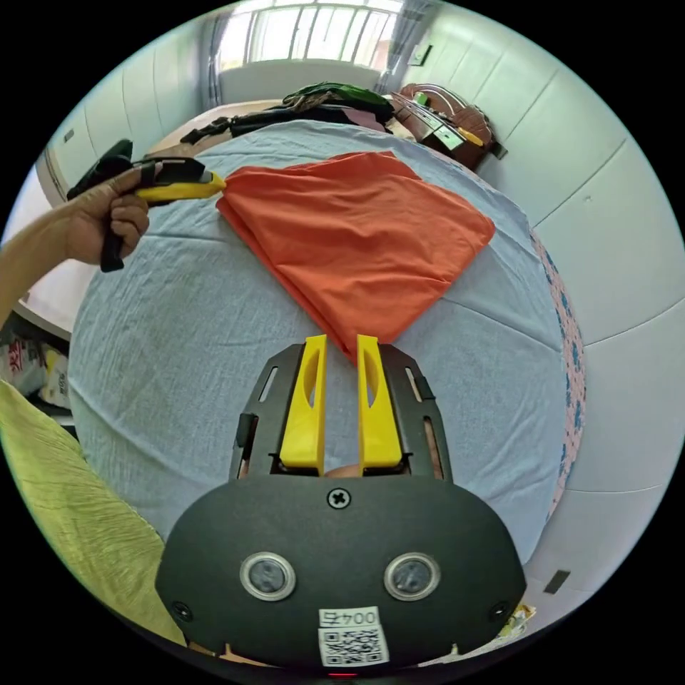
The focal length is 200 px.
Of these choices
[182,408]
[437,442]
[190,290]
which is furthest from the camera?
[190,290]

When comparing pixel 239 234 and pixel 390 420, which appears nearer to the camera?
pixel 390 420

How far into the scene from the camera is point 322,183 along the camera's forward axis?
215mm

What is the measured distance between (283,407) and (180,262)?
0.727 feet

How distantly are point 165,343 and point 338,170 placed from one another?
1.027 ft

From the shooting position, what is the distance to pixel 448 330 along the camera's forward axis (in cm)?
21.2

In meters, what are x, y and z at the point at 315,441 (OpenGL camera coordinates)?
(-0.009, -0.032, -0.064)

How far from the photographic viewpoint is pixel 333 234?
0.20 meters

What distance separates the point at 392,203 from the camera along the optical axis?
0.23m

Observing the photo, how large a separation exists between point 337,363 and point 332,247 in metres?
0.12

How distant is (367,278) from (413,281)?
54 millimetres

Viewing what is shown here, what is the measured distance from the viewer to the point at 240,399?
150mm

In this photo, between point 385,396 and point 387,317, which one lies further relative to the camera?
point 387,317

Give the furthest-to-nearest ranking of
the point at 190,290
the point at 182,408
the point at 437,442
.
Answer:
the point at 190,290 → the point at 182,408 → the point at 437,442

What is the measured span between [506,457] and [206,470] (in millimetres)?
347

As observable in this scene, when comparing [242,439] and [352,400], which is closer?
[242,439]

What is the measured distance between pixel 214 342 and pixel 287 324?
0.07 m

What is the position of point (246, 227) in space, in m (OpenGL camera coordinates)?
(-0.108, 0.136, -0.187)

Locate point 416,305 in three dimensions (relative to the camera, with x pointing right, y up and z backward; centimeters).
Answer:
(7.8, 4.4, -19.7)

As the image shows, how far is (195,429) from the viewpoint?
0.14 m

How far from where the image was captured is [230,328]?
0.542 feet

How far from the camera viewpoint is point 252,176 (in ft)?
0.59

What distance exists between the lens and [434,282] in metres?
0.21
